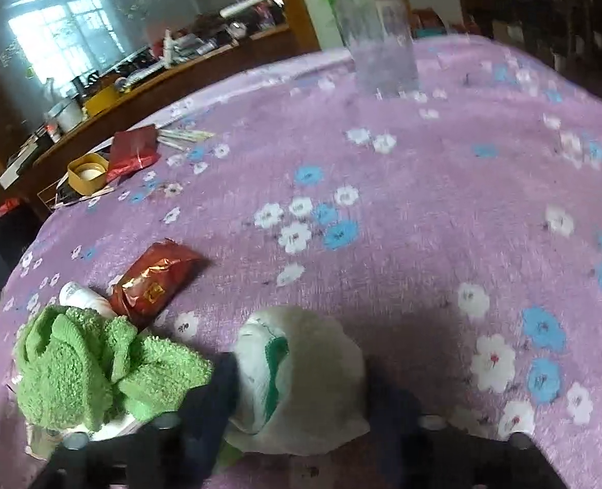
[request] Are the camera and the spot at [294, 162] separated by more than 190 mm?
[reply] yep
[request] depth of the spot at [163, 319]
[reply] 190 mm
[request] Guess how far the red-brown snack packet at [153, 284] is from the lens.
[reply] 185 mm
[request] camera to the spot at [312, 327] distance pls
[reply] 103 mm
